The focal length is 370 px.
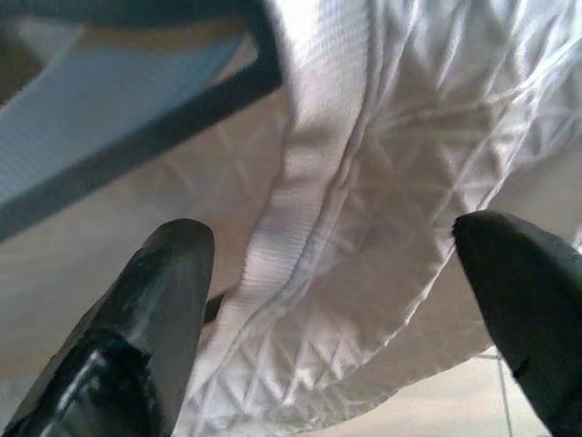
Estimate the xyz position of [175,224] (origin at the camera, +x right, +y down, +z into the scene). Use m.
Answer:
(-0.029, 0.002, 0.090)

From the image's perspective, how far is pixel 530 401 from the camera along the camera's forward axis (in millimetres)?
74

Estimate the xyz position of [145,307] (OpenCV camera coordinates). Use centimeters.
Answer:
(-2.4, 1.5, 6.1)

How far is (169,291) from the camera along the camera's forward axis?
6.6 centimetres

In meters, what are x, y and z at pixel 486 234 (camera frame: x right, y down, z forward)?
(0.048, 0.005, 0.090)

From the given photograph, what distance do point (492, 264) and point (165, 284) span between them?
7.2 centimetres

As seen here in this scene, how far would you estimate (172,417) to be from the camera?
7.0 centimetres

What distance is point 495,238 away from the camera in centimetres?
8.7

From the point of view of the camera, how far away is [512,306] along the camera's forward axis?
77 millimetres

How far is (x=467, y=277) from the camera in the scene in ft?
0.32

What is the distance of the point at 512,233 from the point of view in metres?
0.08

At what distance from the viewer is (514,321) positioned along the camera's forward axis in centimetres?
7.7

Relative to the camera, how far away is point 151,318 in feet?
0.20
